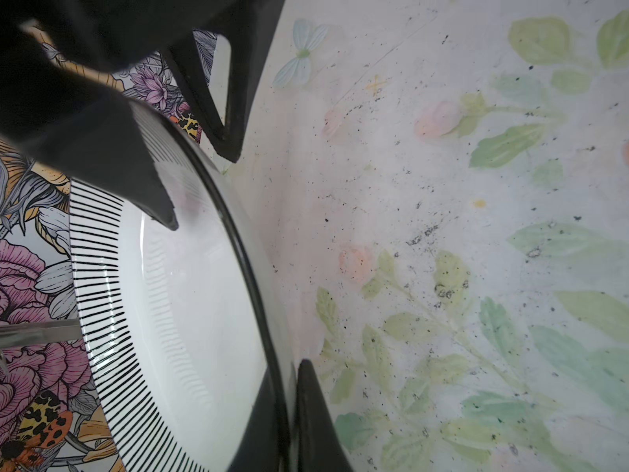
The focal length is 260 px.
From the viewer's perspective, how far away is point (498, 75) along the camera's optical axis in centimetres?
24.7

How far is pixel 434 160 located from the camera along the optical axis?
0.271 m

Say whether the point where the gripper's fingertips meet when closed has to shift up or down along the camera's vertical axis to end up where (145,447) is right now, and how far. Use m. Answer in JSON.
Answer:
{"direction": "down", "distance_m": 0.080}

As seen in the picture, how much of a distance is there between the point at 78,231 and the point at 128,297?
5.5 cm

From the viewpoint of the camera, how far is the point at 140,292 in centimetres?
18.6

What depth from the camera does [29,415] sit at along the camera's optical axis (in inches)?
15.53

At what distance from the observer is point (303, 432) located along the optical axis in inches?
2.64

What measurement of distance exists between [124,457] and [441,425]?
0.243 m

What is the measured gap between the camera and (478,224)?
0.799ft

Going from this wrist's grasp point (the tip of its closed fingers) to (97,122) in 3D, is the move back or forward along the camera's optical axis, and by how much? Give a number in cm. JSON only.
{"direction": "back", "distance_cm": 4.2}

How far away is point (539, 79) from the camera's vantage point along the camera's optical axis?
0.230 metres

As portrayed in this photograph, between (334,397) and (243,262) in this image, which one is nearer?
(243,262)

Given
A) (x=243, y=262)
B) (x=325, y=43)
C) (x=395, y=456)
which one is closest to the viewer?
(x=243, y=262)

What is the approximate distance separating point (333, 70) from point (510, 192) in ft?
0.848

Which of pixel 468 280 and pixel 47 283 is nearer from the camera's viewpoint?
pixel 468 280

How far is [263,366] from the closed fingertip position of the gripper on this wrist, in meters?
0.041

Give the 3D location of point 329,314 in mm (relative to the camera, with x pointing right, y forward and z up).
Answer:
(15, 322, -87)

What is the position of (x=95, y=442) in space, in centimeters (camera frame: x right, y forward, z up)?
(-41.0, 46.9, -36.0)

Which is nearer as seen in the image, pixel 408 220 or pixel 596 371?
pixel 596 371

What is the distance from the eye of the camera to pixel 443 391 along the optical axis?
24.5cm

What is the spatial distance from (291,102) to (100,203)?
31.9 cm

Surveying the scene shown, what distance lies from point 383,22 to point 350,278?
0.952 feet

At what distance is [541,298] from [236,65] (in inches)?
9.91

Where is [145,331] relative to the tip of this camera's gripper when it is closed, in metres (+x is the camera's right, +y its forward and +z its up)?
(-0.116, 0.094, -0.018)

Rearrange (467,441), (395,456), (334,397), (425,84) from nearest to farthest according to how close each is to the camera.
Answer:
(467,441), (395,456), (425,84), (334,397)

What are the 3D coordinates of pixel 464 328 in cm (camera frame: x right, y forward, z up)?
(12.6, 24.1, -7.3)

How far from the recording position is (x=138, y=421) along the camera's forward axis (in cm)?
17.3
